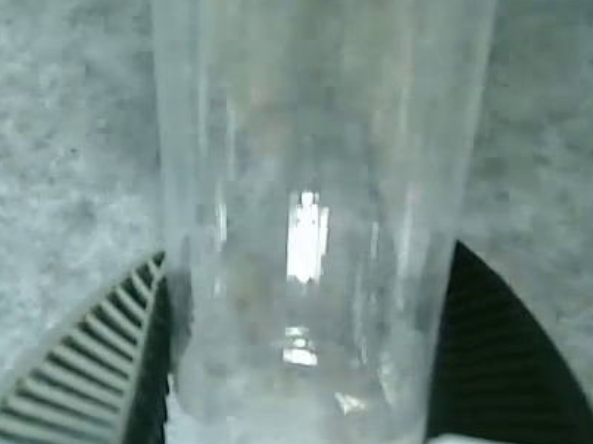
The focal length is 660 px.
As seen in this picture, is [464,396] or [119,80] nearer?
[464,396]

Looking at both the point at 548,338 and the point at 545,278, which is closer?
the point at 548,338

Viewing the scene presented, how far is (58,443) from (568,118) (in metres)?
0.112

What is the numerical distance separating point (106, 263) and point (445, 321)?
7.4 cm

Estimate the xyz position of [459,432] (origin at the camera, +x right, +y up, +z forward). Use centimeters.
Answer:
(2.4, -3.0, 9.9)

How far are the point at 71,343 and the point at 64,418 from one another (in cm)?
1.6

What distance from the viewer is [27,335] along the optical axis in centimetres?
15.5

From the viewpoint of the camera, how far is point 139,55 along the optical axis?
0.129 m

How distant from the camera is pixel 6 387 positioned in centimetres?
10.4

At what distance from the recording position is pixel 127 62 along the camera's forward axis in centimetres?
13.0

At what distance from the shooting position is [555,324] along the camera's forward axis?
159mm

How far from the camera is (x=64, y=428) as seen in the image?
0.325ft

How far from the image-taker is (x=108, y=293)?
127 millimetres

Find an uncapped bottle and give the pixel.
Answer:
[318, 122]

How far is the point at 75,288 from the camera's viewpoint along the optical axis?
0.150m

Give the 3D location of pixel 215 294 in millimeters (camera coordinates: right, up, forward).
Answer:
(-17, -16, 143)

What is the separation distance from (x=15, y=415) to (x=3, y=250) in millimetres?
56
